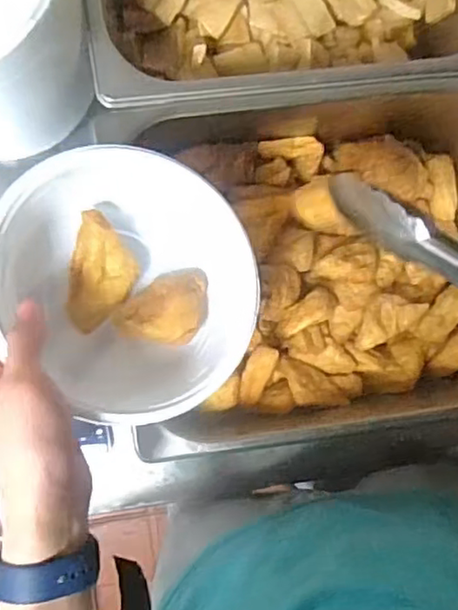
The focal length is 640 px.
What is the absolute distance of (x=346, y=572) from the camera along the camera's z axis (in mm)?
400

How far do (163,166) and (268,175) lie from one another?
143 mm

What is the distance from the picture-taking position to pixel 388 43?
0.598m

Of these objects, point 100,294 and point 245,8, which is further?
point 245,8

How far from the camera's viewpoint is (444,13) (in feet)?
1.844

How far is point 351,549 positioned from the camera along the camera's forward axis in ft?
1.366

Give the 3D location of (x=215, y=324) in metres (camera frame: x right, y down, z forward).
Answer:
(-0.009, 0.015, 0.449)

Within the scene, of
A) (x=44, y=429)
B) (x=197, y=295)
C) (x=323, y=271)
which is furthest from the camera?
(x=323, y=271)

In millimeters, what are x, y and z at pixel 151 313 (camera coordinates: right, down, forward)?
(-52, 7, 432)

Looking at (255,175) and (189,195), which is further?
(255,175)

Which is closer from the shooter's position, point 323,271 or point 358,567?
point 358,567

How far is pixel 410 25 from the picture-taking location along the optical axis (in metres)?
0.617

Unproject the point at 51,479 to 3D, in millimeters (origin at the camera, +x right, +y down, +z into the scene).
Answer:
(-93, 93, 334)

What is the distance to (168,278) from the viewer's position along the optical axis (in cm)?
45.5

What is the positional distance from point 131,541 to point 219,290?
101.1 centimetres

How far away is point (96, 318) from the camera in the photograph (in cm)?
42.7

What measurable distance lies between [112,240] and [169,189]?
0.170 ft

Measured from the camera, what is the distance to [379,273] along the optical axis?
55.5 centimetres

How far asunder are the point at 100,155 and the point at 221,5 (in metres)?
0.242

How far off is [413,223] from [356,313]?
0.170 m

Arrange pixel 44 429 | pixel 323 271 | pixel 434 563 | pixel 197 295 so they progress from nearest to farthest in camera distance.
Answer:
pixel 44 429
pixel 434 563
pixel 197 295
pixel 323 271

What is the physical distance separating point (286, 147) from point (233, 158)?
0.048 meters

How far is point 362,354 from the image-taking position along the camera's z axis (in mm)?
542
